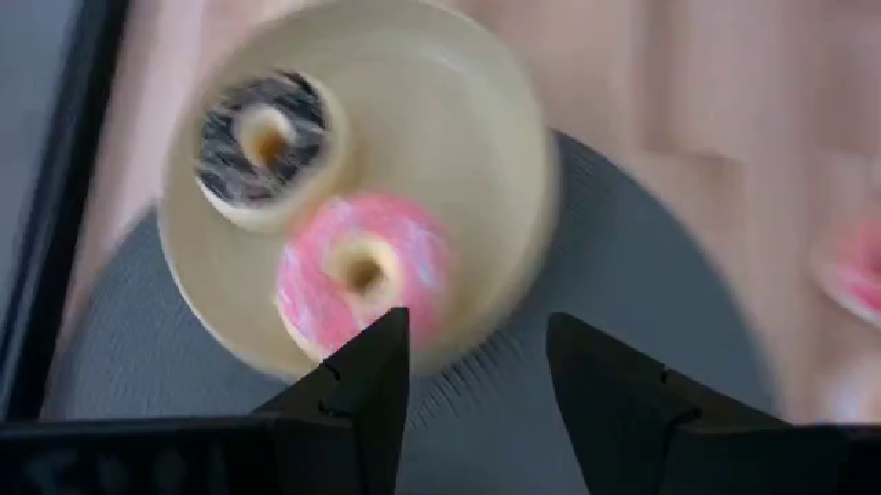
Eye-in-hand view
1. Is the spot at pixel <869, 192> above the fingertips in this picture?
yes
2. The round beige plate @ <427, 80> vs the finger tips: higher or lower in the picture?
higher
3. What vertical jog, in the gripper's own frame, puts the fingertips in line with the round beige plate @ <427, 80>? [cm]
up by 6.0
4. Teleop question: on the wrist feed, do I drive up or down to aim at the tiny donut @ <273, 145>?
up
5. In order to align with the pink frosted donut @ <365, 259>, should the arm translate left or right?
left
